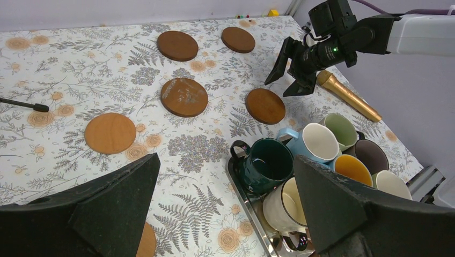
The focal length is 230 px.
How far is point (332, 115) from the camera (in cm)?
53.7
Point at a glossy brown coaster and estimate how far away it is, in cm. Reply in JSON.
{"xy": [184, 93], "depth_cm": 53.8}
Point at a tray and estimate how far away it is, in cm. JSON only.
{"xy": [270, 243], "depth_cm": 42.4}
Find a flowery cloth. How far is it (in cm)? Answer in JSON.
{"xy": [92, 72], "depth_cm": 50.7}
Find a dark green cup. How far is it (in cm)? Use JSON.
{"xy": [275, 158], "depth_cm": 47.5}
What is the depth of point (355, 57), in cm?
44.4
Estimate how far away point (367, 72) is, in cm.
76.4
